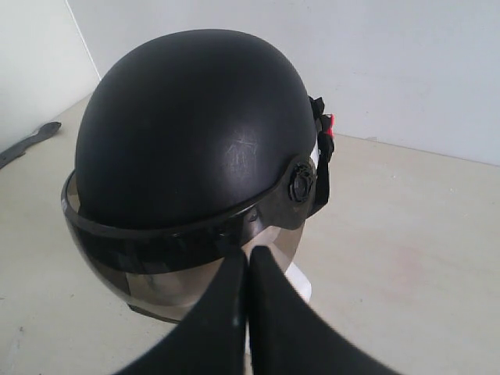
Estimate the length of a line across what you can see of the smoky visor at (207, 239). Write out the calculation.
True span: about 18.4 cm
Edges: (79, 249), (301, 233)
Span in pixels = sqrt((301 - 79)^2 + (249 - 233)^2) = 223 px
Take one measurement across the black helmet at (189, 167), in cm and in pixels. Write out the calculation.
True span: about 26.9 cm
Edges: (69, 225), (322, 105)
Span in pixels = sqrt((322 - 69)^2 + (225 - 105)^2) = 280 px
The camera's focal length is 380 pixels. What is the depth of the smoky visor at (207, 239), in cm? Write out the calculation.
Distance from the camera = focal length * true span / span in pixels = 380 * 18.4 / 223 = 31.4 cm
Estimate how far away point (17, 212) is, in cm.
81.9
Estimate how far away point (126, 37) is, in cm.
100.9
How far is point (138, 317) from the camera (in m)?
0.581
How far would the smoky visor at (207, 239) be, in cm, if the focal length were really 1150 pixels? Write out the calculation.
Distance from the camera = focal length * true span / span in pixels = 1150 * 18.4 / 223 = 94.9 cm
